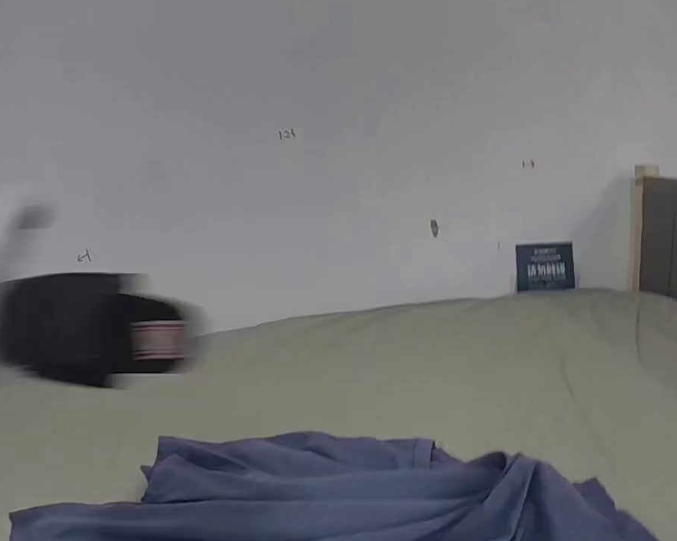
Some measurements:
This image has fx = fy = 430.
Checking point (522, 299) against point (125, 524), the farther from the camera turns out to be point (522, 299).
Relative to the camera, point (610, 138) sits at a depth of 1053 millimetres.
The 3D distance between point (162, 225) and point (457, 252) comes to 791 millimetres.
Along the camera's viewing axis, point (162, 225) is 1111 millimetres out.
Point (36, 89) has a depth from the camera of 1029 millimetres.
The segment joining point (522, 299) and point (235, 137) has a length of 820 millimetres.
